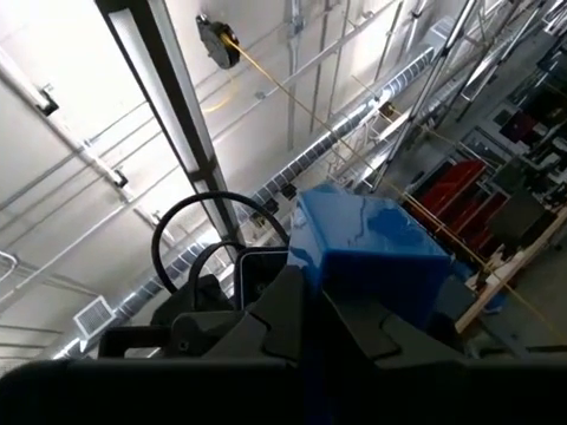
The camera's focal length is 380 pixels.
Distance from the blue brick at x=372, y=254 to the point at x=25, y=248 (metres)? -> 3.36
Say which is more distant from the camera: the blue brick at x=372, y=254 or the point at x=102, y=197. -> point at x=102, y=197
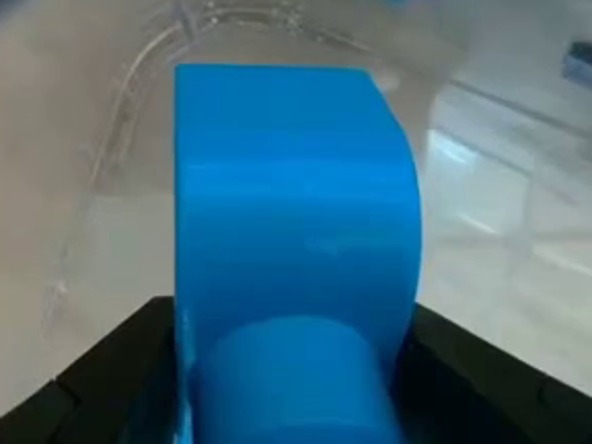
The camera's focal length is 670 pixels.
Distance from the blue brick at x=292, y=274 to the point at x=40, y=1 (metres)? -> 0.09
Say which is more distant from the camera: the point at x=97, y=122 or the blue brick at x=292, y=274. -> point at x=97, y=122
